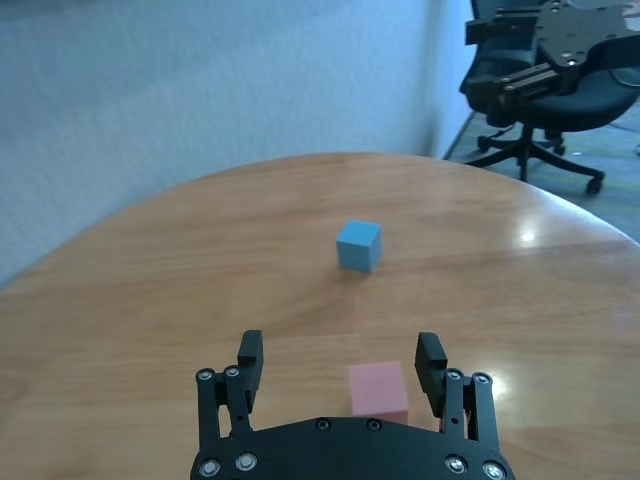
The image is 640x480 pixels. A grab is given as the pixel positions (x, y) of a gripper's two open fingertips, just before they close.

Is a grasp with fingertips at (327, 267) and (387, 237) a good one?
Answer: Yes

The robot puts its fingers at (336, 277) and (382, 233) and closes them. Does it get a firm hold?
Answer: Yes

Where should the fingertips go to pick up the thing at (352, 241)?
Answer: [[333, 247], [389, 260]]

